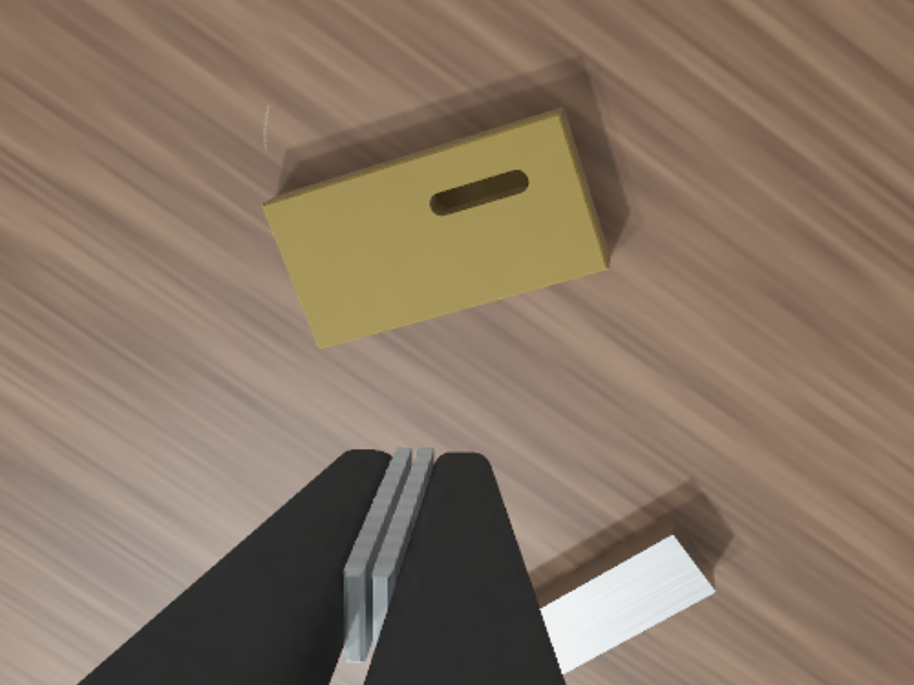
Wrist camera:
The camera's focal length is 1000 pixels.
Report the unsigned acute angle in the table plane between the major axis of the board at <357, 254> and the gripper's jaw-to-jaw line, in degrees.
19

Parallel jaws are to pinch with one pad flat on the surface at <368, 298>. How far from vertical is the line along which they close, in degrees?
0

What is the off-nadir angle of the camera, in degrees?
23

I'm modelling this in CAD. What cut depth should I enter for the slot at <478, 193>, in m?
0.008

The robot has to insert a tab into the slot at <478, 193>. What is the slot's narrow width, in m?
0.005

